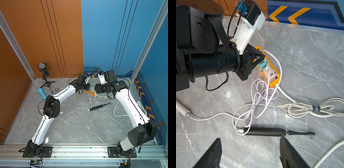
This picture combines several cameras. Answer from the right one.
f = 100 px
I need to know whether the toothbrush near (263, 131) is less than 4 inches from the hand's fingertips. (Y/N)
N.
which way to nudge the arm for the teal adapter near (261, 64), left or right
That's right.
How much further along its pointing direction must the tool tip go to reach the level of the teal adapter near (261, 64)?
Approximately 10 inches.
